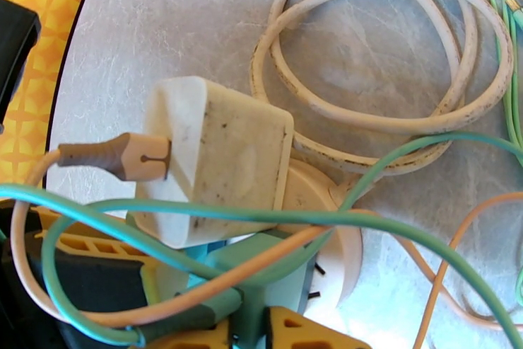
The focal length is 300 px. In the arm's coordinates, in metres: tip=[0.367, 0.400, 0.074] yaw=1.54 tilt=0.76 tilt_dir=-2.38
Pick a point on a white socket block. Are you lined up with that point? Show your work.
White socket block: at (231, 138)
Spot straight below the gripper: (298, 279)
Offset right in the image ≈ -0.009 m
Offset up in the image ≈ 0.057 m
Image right, in the arm's axes = (cos(yaw), sin(yaw)) = (cos(1.54), sin(1.54)) = (0.031, 1.000)
Image up, in the arm's axes = (-sin(yaw), cos(yaw)) = (-1.000, 0.031)
Move = offset right * image right + offset up * image up = -0.009 * (0.031, 1.000) + 0.057 * (-1.000, 0.031) = (-0.057, -0.007) m
Target = tip + move = (0.367, 0.400) + (-0.057, -0.007) = (0.310, 0.393) m
Distance to move = sqrt((-0.057)^2 + (-0.007)^2) = 0.057 m
Lined up (within 0.02 m)? 0.057 >= 0.02, so no
